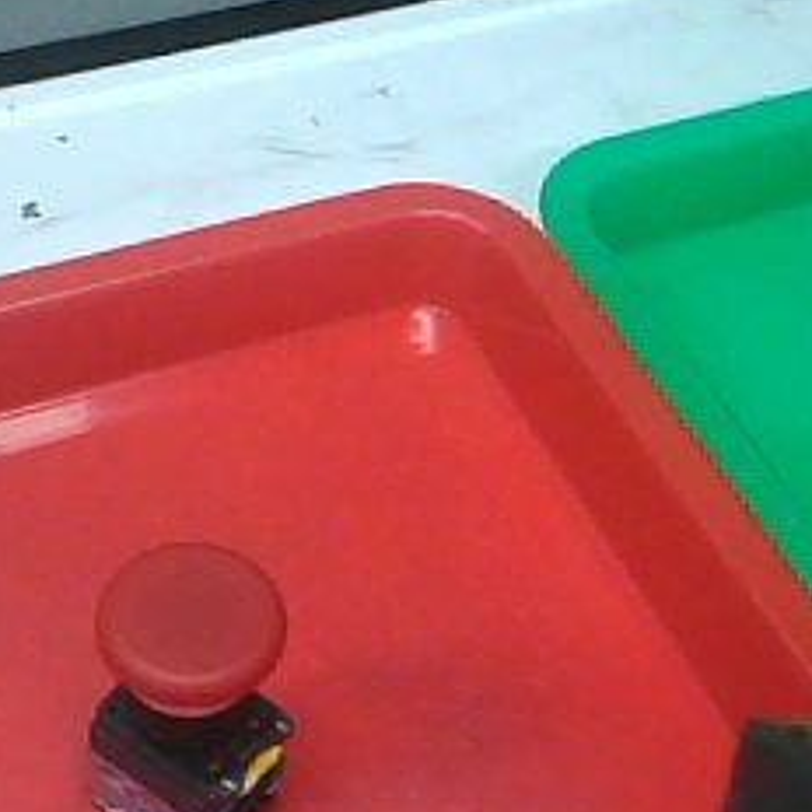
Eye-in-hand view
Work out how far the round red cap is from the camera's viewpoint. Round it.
34 centimeters
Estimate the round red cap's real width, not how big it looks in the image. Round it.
4 centimeters
